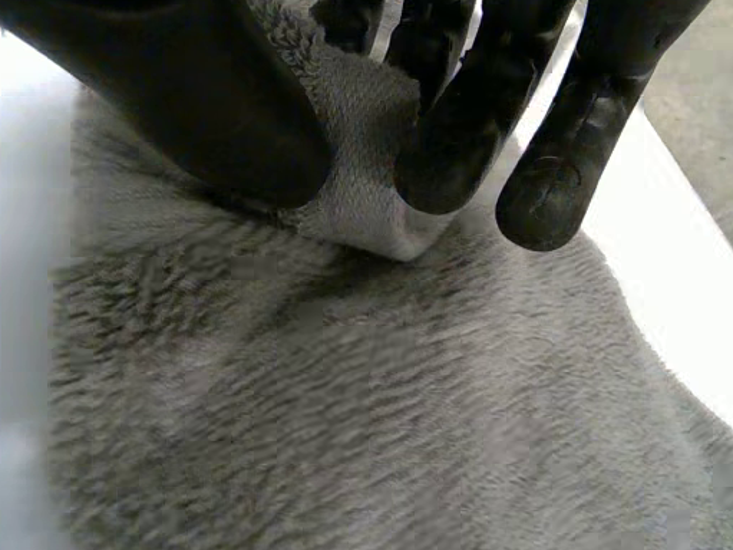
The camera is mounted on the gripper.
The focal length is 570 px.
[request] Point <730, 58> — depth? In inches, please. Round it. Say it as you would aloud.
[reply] twenty-two inches
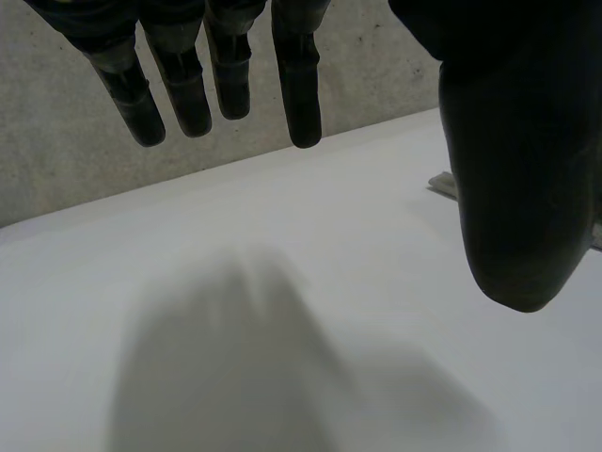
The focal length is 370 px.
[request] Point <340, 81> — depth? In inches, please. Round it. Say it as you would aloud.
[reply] twenty-six inches
